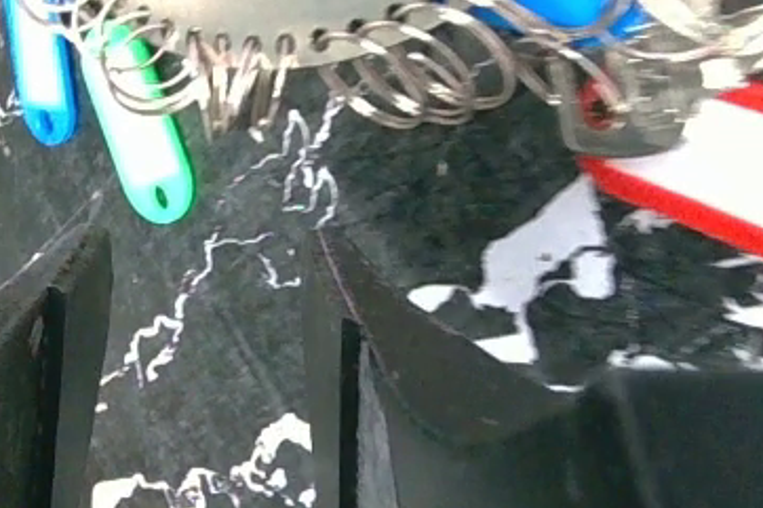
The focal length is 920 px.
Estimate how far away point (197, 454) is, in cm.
22.3
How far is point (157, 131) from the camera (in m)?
0.208
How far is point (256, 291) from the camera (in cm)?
20.0
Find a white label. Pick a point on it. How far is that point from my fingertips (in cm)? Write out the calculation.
Where the fingertips would meet: at (199, 244), depth: about 14.9 cm
White label: at (757, 167), depth: about 12.3 cm
Ahead = object depth - fingertip depth = 12.3 - 14.9 = -2.6 cm
Right of the fingertips: about 7.7 cm
Down from the fingertips: about -1.3 cm
Distance = sqrt(ahead^2 + right^2 + down^2) = sqrt((-2.6)^2 + 7.7^2 + (-1.3)^2) = 8.2 cm
